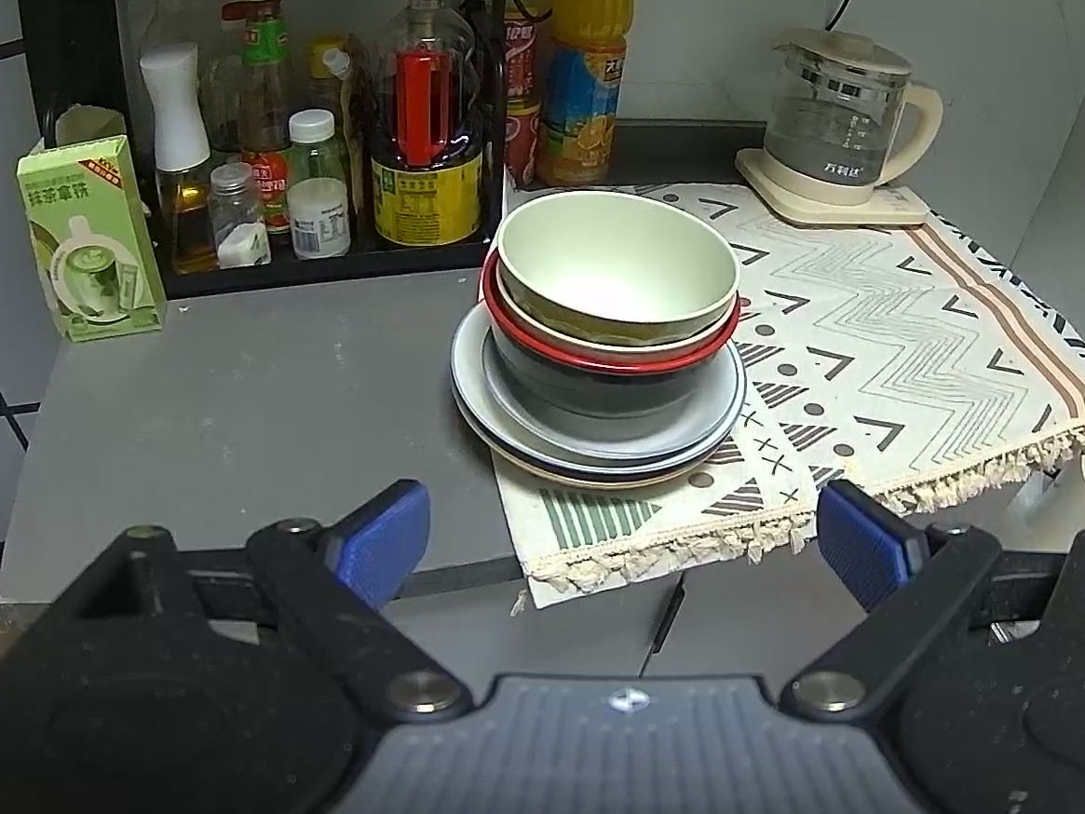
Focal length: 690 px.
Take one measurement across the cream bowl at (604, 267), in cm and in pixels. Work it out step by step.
Physical size: about 15.0 cm
Edge pixels: (500, 254), (737, 285)
Size in pixels = sqrt((737 - 500)^2 + (285 - 254)^2) = 239 px
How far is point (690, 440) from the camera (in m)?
0.426
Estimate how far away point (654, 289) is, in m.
0.478
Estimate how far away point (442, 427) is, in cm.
46.4
